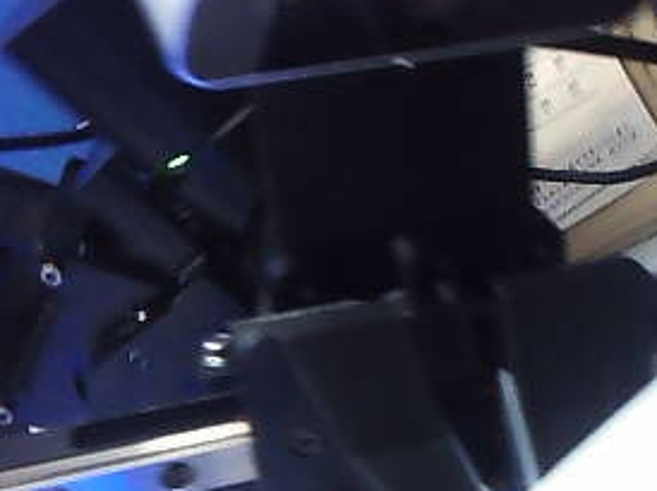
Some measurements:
Checking the spot at pixel (279, 353) against the spot at pixel (137, 82), the farther from the camera turns out to be the spot at pixel (137, 82).
Taking depth into account, the spot at pixel (137, 82) and the spot at pixel (228, 415) are 0.079 metres apart.
Measured point to point, the spot at pixel (392, 108) and the spot at pixel (142, 456) are 0.074 metres apart.
The distance from the camera to the spot at pixel (142, 456) comes out to 0.193 metres.
From the viewpoint of this photo, the spot at pixel (404, 197) is 0.194 metres away.
Measured from the camera, the farther of the spot at pixel (586, 171) and the spot at pixel (392, 108) is the spot at pixel (586, 171).
